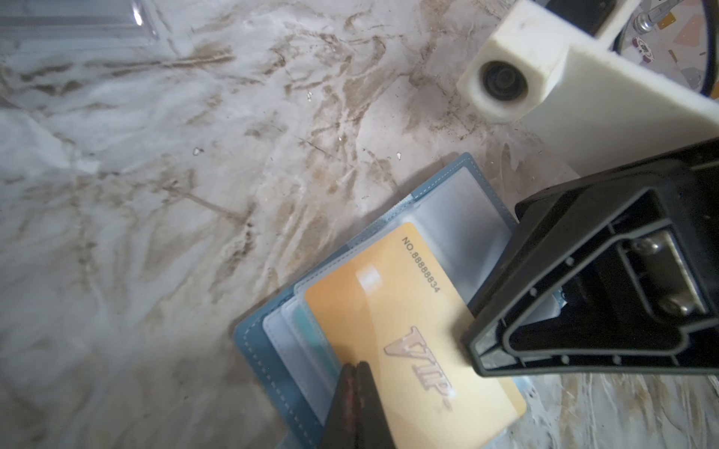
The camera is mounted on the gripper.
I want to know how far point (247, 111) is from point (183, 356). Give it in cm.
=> 10.2 centimetres
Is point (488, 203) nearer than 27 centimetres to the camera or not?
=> yes
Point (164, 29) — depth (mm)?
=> 119 millimetres
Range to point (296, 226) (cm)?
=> 11.6 centimetres
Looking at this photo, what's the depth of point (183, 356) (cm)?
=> 8.9 centimetres
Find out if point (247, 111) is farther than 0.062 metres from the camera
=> yes
